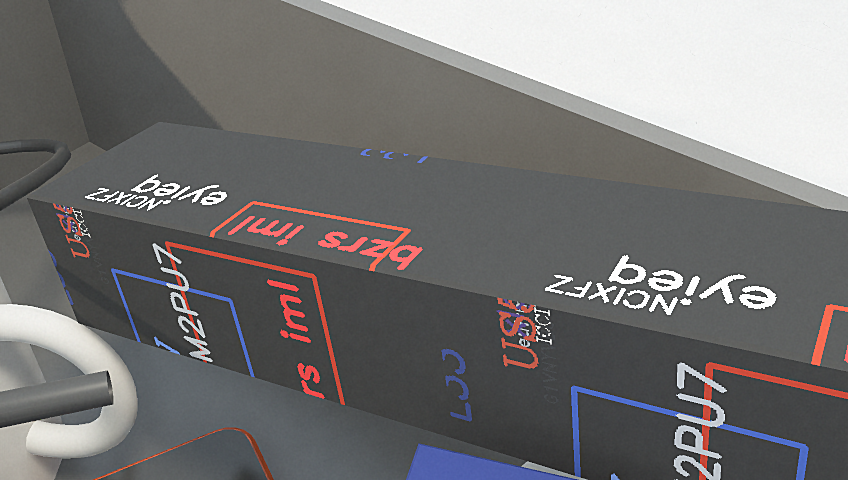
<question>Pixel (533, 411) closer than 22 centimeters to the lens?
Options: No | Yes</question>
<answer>Yes</answer>
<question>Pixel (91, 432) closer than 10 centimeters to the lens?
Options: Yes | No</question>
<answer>No</answer>
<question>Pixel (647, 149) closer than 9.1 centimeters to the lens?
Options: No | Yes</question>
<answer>No</answer>
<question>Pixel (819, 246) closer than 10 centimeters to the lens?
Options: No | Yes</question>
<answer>No</answer>
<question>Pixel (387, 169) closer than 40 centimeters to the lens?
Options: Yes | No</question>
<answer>Yes</answer>
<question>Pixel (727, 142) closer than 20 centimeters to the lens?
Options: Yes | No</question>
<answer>No</answer>
